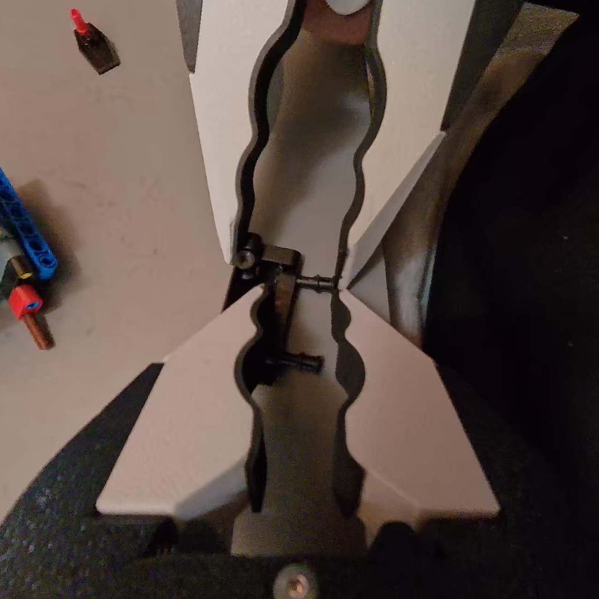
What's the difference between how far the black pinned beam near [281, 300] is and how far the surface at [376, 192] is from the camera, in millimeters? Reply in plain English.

The front-to-back separation from the surface at [376, 192] back to the black pinned beam near [281, 300] is 24 mm.

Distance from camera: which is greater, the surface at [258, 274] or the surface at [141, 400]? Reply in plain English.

Checking the surface at [258, 274] against the surface at [141, 400], the farther from the camera turns out to be the surface at [258, 274].

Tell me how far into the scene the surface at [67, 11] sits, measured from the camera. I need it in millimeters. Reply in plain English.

The surface at [67, 11] is at a depth of 213 mm.

